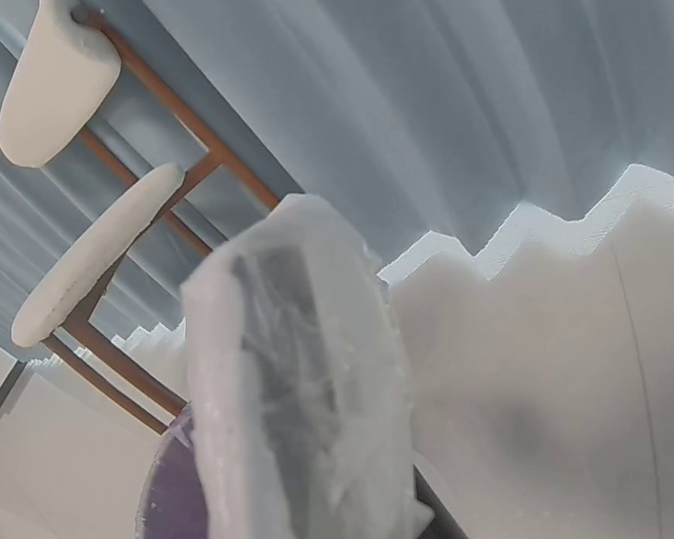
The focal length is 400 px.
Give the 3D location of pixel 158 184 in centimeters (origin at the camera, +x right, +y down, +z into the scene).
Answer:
(-27.0, -12.7, 56.9)

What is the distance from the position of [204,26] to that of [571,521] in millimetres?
777

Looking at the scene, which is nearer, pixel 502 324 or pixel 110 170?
pixel 502 324

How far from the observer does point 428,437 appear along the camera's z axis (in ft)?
1.681

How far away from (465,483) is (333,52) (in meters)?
0.572

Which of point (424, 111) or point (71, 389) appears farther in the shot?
point (71, 389)

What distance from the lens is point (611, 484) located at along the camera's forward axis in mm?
328

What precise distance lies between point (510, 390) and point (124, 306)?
124.7 cm

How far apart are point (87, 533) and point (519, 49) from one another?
1.363 meters

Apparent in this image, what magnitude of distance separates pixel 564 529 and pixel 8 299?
7.424ft

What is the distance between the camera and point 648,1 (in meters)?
0.310

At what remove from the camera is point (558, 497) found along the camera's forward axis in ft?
1.170

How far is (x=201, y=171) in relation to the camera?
676mm

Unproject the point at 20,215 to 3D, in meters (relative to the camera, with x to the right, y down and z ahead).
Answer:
(-0.963, -0.159, 1.030)

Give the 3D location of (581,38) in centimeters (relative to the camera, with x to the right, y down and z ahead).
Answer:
(31.7, -30.6, 42.2)

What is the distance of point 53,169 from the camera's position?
84.2 cm

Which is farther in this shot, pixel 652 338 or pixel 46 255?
pixel 46 255

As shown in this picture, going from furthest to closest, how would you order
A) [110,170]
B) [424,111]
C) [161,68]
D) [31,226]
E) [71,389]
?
[71,389] > [31,226] > [110,170] > [161,68] > [424,111]

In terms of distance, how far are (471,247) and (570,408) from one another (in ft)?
1.001

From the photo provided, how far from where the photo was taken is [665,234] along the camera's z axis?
1.489 feet

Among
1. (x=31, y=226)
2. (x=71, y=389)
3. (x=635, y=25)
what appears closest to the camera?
(x=635, y=25)

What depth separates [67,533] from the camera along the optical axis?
901mm

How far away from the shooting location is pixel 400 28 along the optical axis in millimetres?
473
